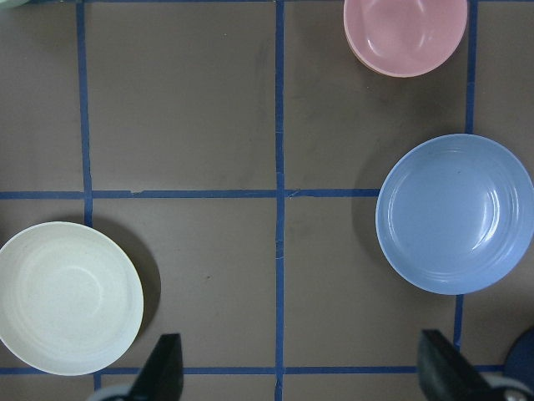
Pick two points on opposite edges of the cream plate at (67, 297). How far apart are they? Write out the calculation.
Actual size ≈ 20.2 cm
Edges: (72, 223), (72, 375)
Apparent size = 375 − 223 = 152 px
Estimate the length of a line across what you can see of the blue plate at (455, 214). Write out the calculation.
Actual size ≈ 20.1 cm
Edges: (454, 134), (454, 295)
Apparent size = 295 − 134 = 161 px
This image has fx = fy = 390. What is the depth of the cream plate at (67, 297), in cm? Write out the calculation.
Distance from the camera = focal length × actual size / apparent size = 390 × 20.2 / 152 = 51.8 cm
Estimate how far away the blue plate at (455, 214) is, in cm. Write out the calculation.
Distance from the camera = focal length × actual size / apparent size = 390 × 20.1 / 161 = 48.7 cm
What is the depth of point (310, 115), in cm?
48.8
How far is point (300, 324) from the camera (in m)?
0.518
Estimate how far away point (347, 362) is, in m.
0.524
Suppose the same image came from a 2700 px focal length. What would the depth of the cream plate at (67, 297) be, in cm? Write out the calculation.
Distance from the camera = focal length × actual size / apparent size = 2700 × 20.2 / 152 = 358.8 cm
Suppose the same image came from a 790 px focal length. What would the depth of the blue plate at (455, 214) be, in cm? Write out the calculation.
Distance from the camera = focal length × actual size / apparent size = 790 × 20.1 / 161 = 98.6 cm
